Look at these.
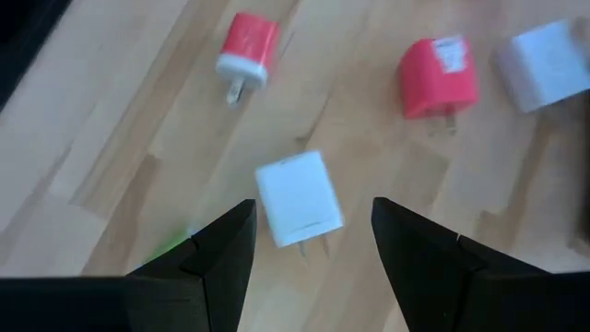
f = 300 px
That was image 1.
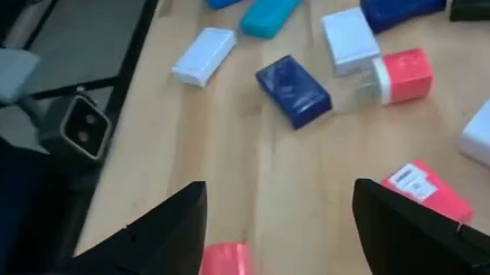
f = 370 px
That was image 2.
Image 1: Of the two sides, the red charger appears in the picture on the right.
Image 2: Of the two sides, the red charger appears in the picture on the right.
